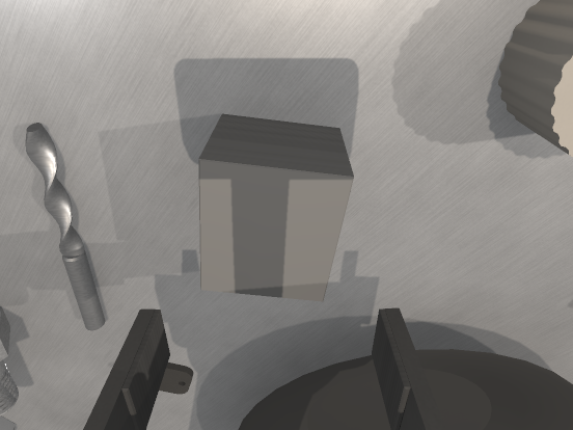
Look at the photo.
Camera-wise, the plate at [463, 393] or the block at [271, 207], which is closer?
The block.

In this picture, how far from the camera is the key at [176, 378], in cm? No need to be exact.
About 20 centimeters.

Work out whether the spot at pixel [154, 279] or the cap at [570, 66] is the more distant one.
The spot at pixel [154, 279].

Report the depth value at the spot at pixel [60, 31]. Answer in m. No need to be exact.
About 0.11 meters.

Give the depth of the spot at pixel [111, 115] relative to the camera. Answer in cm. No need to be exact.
About 12 centimeters.

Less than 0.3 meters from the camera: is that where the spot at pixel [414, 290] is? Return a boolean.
True

